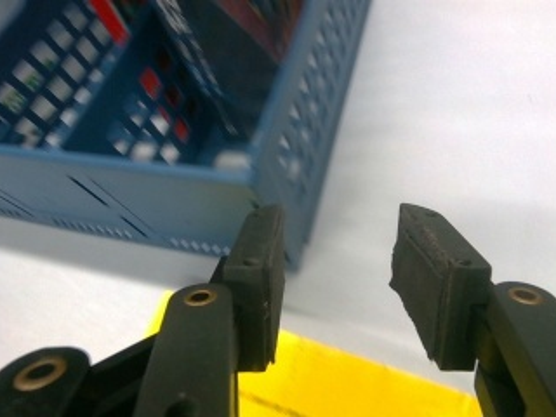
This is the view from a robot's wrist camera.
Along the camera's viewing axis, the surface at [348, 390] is six inches out.
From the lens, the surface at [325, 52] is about eight inches away.
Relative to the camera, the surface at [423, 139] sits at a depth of nine inches.
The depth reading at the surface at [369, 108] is ten inches.
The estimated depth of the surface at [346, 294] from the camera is seven inches.
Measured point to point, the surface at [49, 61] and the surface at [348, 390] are ten inches apart.
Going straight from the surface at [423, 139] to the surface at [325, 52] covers three inches.
